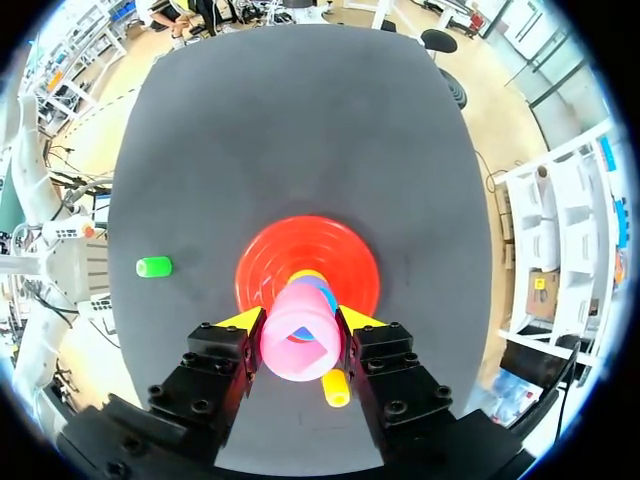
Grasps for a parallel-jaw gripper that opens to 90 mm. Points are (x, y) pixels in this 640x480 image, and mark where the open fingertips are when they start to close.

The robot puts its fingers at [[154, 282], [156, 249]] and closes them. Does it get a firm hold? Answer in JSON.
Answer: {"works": true}

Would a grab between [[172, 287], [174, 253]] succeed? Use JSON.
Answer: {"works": false, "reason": "misses"}

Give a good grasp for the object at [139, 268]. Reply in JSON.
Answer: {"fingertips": [[155, 249], [158, 284]]}

